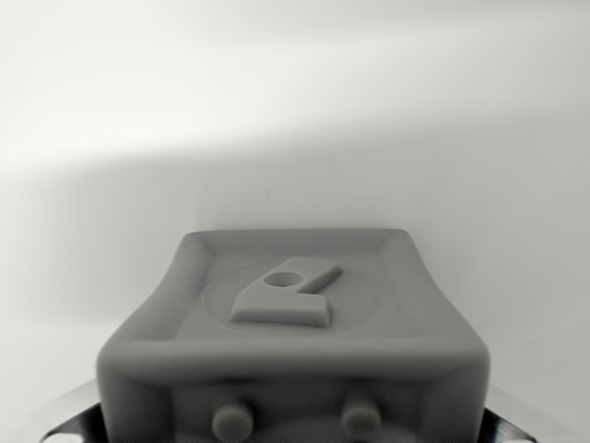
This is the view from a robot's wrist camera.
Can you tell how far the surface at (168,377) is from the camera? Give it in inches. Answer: Depth: 2.6 inches.
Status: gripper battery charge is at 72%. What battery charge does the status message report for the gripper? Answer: The gripper's battery charge is reported as 72%.
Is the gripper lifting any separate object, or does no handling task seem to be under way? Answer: No clear handling task
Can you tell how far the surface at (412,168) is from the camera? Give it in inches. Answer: That's 4.5 inches.
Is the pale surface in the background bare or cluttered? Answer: Bare
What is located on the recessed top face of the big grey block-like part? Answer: A raised, angular grey shape with a round hole is on the recessed top face.
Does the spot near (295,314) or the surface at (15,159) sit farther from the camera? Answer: Probably the surface at (15,159).
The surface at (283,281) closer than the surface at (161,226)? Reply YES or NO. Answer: YES
